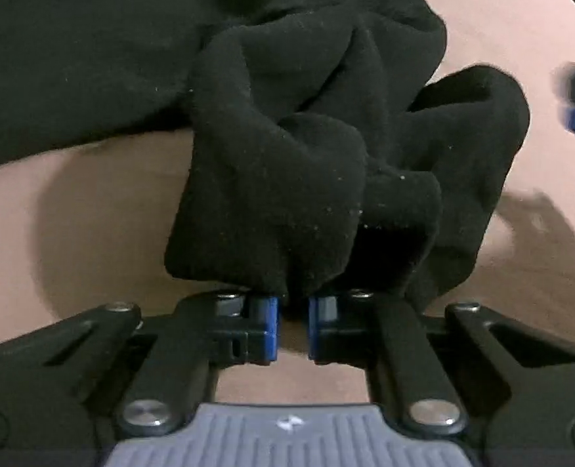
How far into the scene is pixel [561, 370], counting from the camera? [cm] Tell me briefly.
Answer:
Approximately 7 cm.
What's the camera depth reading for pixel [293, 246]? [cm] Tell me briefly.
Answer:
12 cm.
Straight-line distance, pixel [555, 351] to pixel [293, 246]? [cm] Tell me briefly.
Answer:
It's about 7 cm.
